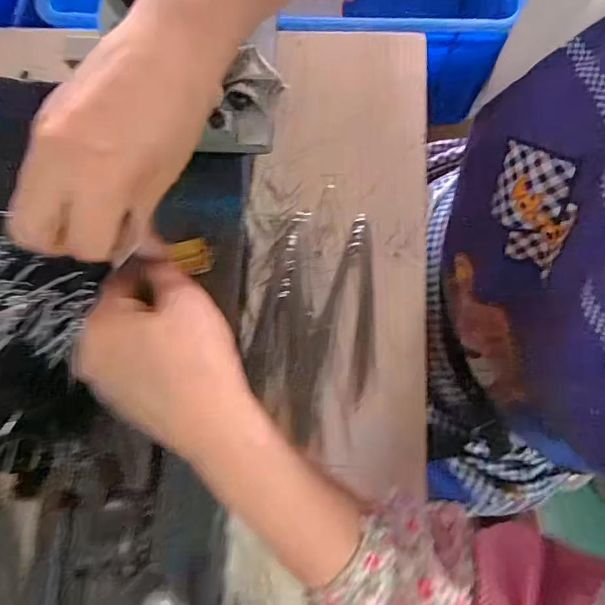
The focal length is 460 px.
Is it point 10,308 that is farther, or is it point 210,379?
point 10,308

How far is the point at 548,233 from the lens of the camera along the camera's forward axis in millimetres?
245

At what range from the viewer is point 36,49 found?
0.447 m

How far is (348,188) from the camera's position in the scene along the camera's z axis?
1.381ft

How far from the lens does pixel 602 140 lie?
0.193 metres

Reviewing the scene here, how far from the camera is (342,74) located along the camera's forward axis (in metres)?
0.437

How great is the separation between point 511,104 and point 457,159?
22.3cm

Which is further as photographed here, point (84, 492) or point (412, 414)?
point (412, 414)

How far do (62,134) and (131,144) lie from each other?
29 mm

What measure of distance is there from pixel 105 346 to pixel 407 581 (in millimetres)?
176

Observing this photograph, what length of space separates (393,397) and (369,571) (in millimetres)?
189

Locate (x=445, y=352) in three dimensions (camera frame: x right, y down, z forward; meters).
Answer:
(0.123, 0.042, 0.406)

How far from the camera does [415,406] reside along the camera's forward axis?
0.402 meters

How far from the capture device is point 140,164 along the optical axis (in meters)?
0.207

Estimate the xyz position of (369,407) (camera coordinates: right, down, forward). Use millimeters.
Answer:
(56, 86, 400)

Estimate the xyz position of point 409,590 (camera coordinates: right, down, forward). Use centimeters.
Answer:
(4.8, 12.7, 22.0)

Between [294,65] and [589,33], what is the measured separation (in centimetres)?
30.0

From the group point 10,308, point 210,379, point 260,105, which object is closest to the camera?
point 210,379

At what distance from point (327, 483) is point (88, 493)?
121 mm

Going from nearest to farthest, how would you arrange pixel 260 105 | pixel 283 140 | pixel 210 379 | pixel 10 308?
pixel 210 379
pixel 260 105
pixel 10 308
pixel 283 140

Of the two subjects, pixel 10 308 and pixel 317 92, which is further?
pixel 317 92

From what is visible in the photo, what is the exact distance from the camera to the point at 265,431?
0.740 ft

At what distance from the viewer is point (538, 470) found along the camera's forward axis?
43.3cm
